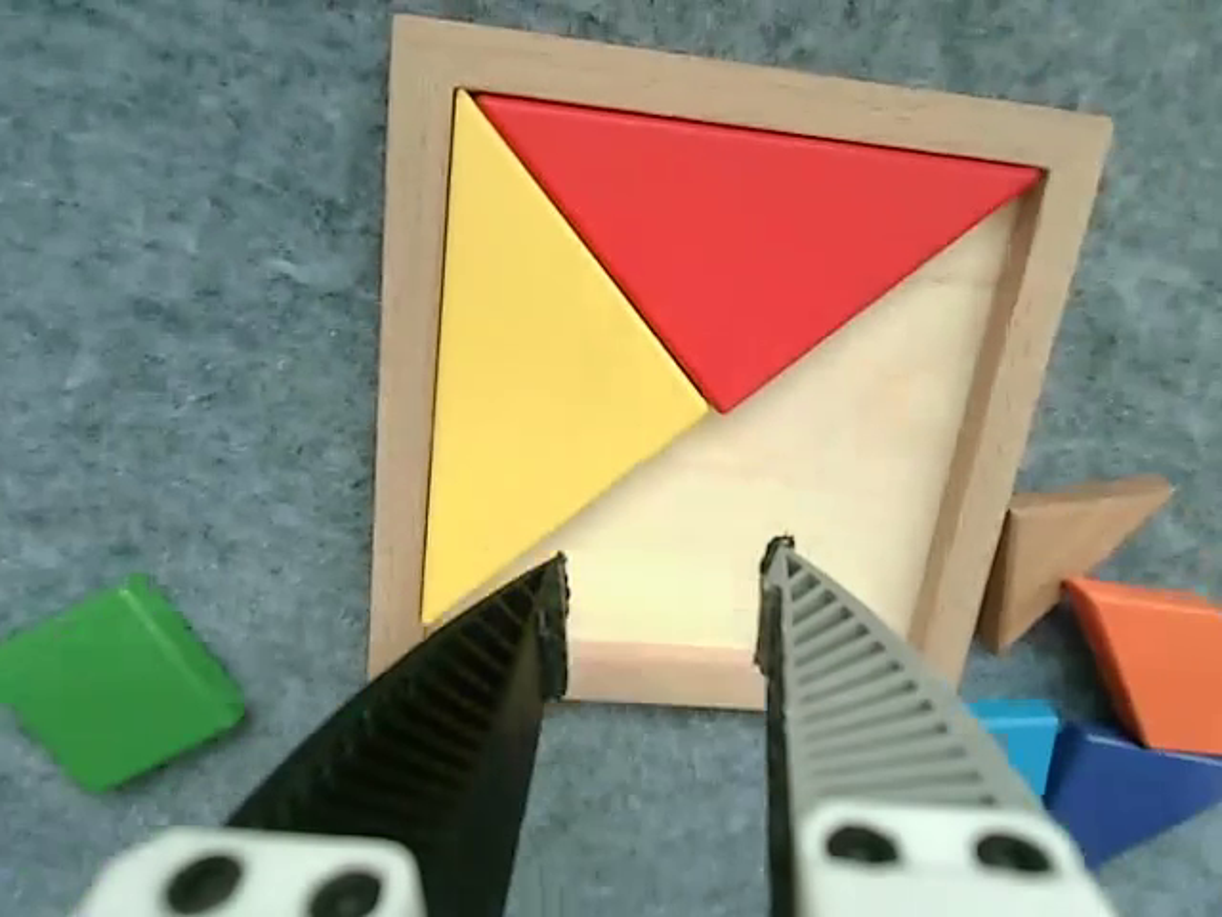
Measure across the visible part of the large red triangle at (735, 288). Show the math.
True size ≈ 4.8 cm
Edges: (720, 407), (757, 131)
Size in the image = √((757 - 720)² + (407 - 131)²) = 278 px
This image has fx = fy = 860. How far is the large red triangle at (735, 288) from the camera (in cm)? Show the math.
Depth = focal length × true size / size in the image = 860 × 4.8 / 278 = 14.8 cm
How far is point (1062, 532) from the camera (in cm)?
17.2
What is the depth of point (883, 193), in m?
0.15
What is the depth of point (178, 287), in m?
0.15
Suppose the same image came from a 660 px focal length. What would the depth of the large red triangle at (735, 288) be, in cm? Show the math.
Depth = focal length × true size / size in the image = 660 × 4.8 / 278 = 11.4 cm
